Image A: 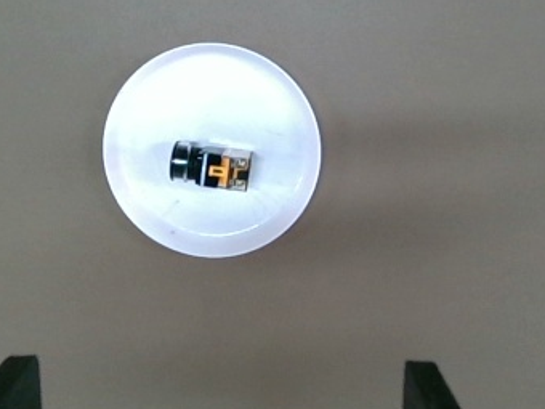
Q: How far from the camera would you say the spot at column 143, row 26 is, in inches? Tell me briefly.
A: About 20.3 in from the camera.
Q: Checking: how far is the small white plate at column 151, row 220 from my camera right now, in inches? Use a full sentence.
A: The camera is 21.7 in from the small white plate at column 151, row 220.
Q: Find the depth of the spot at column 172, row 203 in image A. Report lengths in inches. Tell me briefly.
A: Depth: 21.7 in.
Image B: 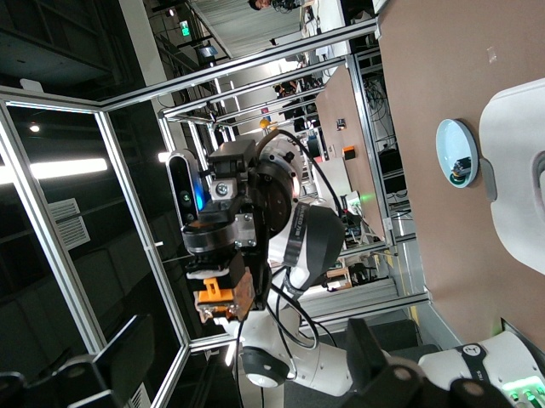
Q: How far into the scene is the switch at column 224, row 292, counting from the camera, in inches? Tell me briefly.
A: 10.9 in, roughly.
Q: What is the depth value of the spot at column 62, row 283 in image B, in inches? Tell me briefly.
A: Roughly 37.6 in.
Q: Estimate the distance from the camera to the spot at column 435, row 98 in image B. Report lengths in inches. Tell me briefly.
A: It's about 37.0 in away.
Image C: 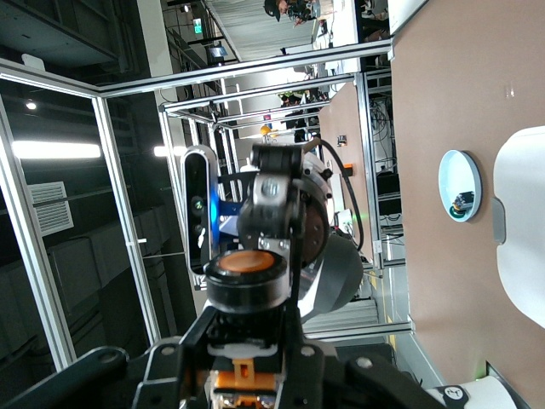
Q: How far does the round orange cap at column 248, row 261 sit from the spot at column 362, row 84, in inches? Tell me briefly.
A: That's roughly 81.9 in.
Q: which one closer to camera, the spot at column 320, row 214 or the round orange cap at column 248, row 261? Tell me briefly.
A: the round orange cap at column 248, row 261
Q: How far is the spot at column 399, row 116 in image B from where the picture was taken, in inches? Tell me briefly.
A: It's about 50.8 in away.
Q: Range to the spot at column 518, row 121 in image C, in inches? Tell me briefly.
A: Approximately 24.0 in.
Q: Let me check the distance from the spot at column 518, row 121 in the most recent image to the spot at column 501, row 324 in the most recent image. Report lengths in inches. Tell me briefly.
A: That's roughly 17.9 in.
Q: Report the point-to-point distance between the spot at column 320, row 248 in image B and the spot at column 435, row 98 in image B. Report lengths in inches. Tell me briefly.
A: My estimate is 28.5 in.
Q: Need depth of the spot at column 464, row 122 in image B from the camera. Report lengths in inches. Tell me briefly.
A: 32.0 in or so.
